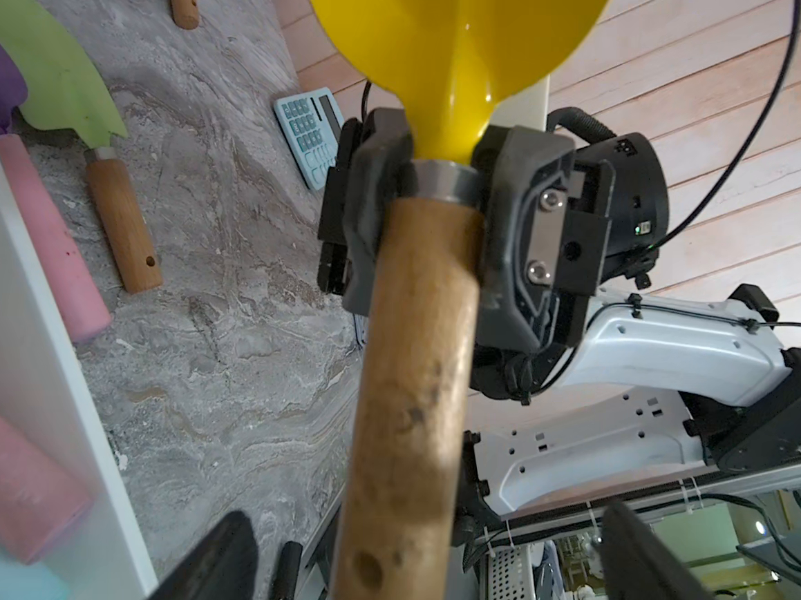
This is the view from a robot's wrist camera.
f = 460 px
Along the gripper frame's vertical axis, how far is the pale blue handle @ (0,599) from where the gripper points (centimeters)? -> Down 7.6 centimeters
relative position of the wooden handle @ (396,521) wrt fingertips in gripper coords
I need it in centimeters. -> Left 0.6 centimeters, up 1.4 centimeters, back 1.0 centimeters
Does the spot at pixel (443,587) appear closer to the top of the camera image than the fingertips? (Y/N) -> N
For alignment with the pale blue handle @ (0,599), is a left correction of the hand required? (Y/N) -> Y
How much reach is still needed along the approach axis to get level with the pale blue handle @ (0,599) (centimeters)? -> 2.8 centimeters
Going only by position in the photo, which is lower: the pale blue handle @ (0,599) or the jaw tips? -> The pale blue handle @ (0,599)
